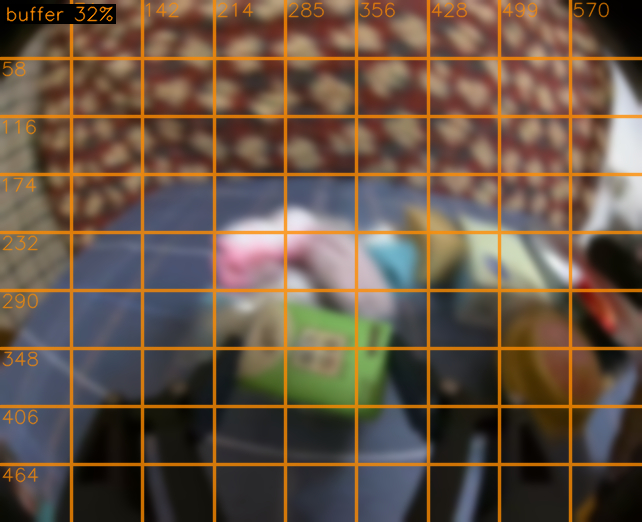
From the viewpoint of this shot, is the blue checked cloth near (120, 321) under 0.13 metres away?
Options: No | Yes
No
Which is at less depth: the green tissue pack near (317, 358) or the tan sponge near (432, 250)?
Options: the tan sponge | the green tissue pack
the green tissue pack
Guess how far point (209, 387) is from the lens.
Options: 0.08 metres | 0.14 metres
0.08 metres
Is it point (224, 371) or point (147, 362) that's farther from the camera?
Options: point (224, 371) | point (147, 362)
point (147, 362)
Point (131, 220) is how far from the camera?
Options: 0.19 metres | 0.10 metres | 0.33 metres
0.33 metres
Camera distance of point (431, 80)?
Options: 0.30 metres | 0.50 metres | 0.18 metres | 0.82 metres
0.30 metres
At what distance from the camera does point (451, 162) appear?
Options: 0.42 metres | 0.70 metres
0.42 metres
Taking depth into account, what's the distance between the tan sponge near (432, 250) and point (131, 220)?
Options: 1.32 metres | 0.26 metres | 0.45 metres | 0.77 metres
0.45 metres
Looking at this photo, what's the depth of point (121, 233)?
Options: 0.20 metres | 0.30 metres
0.30 metres
